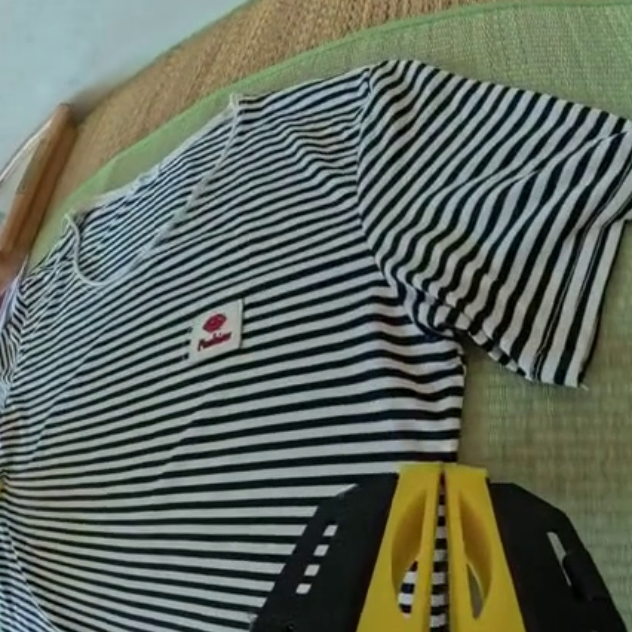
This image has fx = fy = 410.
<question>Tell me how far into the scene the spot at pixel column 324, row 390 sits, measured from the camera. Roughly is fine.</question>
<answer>About 25 cm</answer>
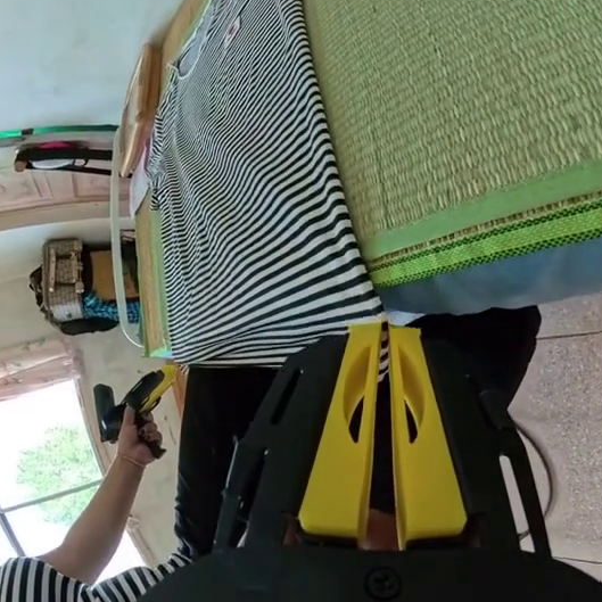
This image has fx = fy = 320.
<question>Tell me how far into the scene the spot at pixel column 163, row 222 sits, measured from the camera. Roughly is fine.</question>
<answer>About 78 cm</answer>
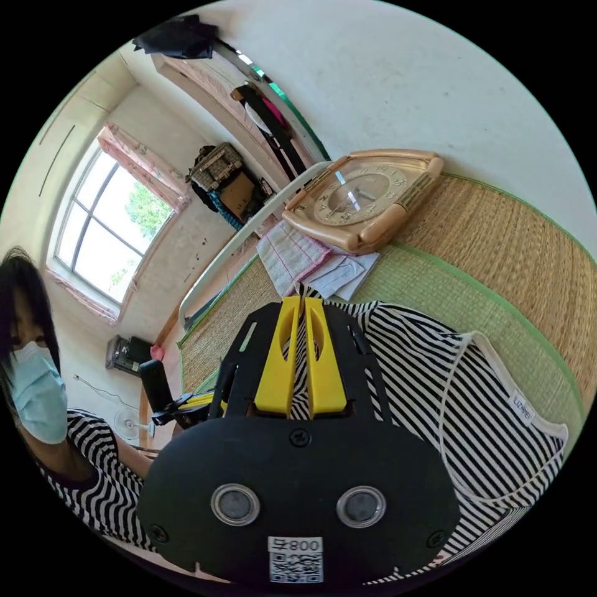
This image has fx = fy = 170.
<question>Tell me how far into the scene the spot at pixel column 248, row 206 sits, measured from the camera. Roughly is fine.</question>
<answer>About 195 cm</answer>
